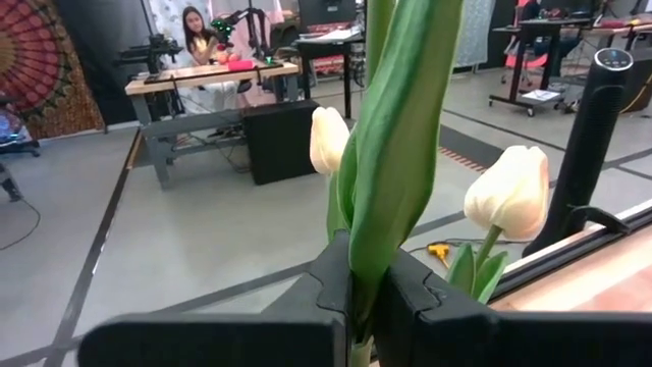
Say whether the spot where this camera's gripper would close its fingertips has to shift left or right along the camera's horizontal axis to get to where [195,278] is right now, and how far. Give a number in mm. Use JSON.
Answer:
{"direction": "left", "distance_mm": 711}

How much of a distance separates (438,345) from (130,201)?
291.9 cm

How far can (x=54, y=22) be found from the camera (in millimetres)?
3535

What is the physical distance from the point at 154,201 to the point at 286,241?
1.224 metres

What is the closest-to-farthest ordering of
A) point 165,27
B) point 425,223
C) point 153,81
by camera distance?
point 425,223 < point 153,81 < point 165,27

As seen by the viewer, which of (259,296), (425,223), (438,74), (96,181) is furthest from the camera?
(96,181)

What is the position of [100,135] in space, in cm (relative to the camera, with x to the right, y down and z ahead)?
(-284.5, -64.1, 406.9)

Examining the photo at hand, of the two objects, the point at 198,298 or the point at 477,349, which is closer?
the point at 477,349

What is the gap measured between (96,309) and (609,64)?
2.433m

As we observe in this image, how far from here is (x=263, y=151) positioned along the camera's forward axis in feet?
8.292

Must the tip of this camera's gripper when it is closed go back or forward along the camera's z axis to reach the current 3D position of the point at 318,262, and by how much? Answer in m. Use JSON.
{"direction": "back", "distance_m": 0.029}

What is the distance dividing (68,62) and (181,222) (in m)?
2.983

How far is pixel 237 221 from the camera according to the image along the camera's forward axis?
7.142 feet

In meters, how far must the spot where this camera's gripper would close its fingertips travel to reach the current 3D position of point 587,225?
0.626

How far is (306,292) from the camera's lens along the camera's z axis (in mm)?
66

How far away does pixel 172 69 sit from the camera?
103.41 inches

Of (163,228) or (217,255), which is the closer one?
(217,255)

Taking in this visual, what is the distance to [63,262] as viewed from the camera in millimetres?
1918

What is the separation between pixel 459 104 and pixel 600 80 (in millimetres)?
3152

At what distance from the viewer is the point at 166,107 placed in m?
2.579

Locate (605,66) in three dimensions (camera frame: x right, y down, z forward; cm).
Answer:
(102.3, -44.3, 120.8)

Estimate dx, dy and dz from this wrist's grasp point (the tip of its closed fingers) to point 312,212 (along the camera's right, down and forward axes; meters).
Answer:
(-0.122, 0.154, 2.111)

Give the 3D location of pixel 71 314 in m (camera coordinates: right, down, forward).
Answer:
(-1.229, 0.610, 1.560)

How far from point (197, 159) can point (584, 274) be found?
3175 millimetres

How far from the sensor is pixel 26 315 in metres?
1.577

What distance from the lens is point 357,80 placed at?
345.4 cm

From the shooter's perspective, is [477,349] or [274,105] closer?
[477,349]
